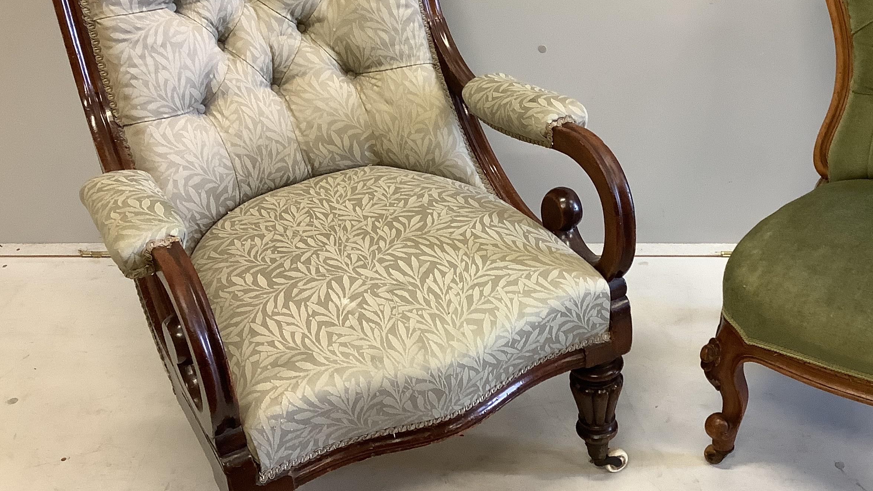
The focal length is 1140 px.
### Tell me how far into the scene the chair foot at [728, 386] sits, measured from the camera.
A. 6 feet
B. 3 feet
A

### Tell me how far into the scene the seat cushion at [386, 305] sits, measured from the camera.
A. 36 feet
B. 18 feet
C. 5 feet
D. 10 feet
C

